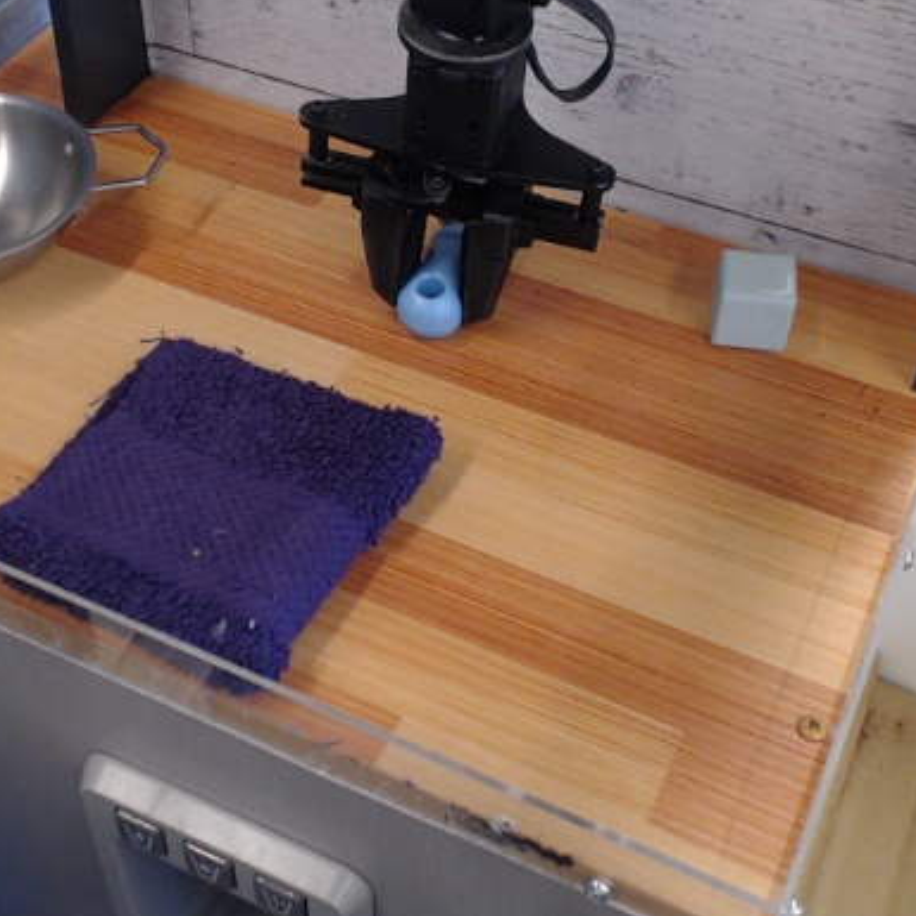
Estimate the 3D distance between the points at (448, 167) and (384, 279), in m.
0.06
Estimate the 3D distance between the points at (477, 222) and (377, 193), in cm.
3.3
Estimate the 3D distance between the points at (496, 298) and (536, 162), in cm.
5.2
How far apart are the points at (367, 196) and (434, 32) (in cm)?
6.5
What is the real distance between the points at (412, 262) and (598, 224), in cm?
7.4
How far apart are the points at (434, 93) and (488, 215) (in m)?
0.05
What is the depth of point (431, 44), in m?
0.41
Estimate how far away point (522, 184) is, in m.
0.46
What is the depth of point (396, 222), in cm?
46.8
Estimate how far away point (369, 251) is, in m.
0.48
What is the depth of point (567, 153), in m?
0.46
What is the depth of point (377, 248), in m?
0.48
